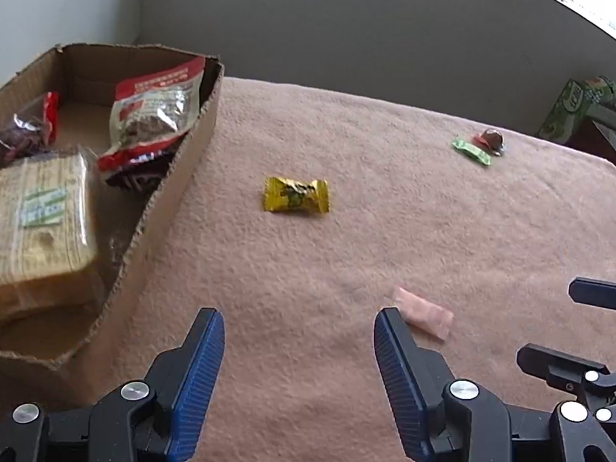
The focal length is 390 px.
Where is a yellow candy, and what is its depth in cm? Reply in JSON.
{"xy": [296, 196], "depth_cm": 27.0}
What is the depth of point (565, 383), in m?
0.148
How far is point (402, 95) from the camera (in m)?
0.867
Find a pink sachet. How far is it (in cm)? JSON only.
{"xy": [422, 321], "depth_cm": 22.3}
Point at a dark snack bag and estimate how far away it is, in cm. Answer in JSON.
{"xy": [14, 140], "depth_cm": 20.5}
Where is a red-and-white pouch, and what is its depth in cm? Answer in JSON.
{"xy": [151, 115], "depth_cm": 23.0}
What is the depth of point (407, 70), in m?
0.818
